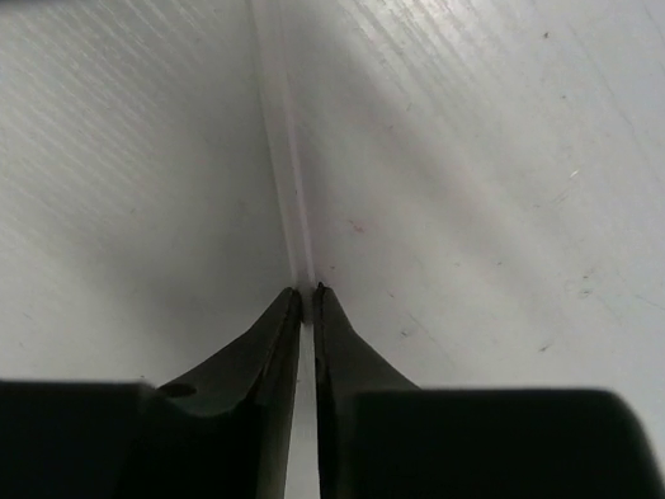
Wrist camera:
When you look at this picture and think about how far things are from the camera, which would you say is nearer, the point at (599, 146) or the point at (576, 471)? the point at (576, 471)
From this vantage point, how far off is the point at (292, 178)? 5.2 in
Tell me: the point at (635, 258) or the point at (227, 42), which is nearer the camera? the point at (227, 42)
Quick sanity check: the point at (154, 216) more than 3.2 in out from the camera? Write 1 for yes and 0 for no. 1
Can you tell how far the point at (165, 42) is from the camera? 4.5 in
